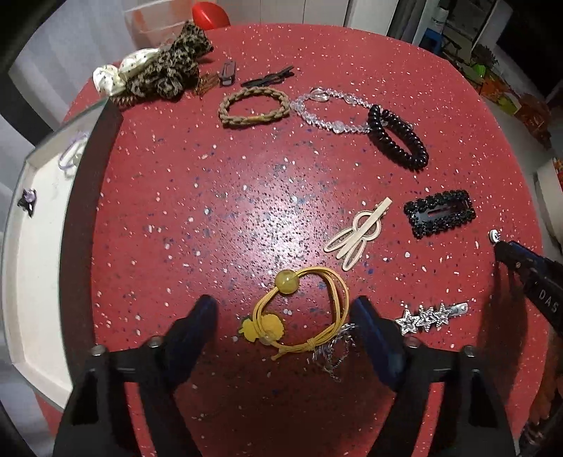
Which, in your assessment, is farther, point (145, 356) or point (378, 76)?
point (378, 76)

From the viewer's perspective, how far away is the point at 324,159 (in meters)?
0.147

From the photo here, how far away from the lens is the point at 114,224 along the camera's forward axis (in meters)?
0.131

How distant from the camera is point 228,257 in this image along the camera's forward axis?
0.128 metres

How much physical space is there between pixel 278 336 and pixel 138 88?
0.871 ft

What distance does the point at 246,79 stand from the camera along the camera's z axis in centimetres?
17.2

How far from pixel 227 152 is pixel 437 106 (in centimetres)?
25.4

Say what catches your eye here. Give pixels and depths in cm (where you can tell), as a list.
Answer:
- black beaded snap clip [440, 212]: 13.4 cm
- white tray [38, 281]
- braided tan band [253, 107]
- silver three-star clip [428, 316]: 11.3 cm
- yellow elastic hair tie [305, 309]
- pale lilac hair tie [72, 154]

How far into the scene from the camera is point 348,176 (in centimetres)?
14.4

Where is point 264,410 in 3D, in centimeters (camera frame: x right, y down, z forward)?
(-1.2, 10.5, 10.4)

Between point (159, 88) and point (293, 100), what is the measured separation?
0.449ft

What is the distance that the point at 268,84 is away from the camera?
0.553 feet

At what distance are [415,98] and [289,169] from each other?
19.1cm

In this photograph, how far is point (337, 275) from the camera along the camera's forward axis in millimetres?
117

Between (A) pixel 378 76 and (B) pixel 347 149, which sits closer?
(B) pixel 347 149

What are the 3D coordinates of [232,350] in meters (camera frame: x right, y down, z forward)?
(-0.030, 0.065, 0.114)

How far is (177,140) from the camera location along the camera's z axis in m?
0.150

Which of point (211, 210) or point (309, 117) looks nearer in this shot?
point (211, 210)
